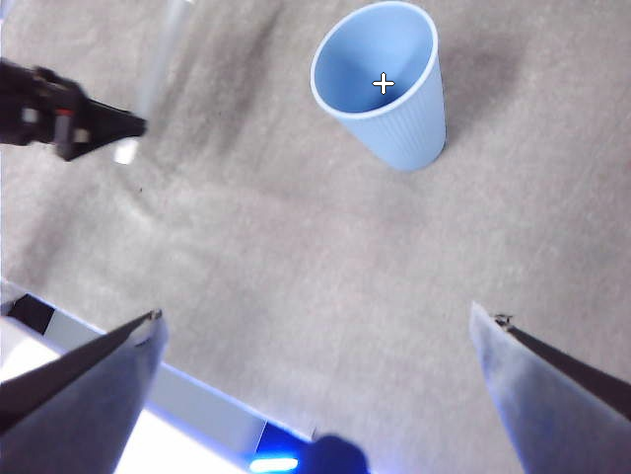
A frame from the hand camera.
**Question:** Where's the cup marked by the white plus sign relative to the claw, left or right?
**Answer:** right

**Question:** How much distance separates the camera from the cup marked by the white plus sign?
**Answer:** ~0.354 meters

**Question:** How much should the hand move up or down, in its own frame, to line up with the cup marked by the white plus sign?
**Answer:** up: 0.057 meters

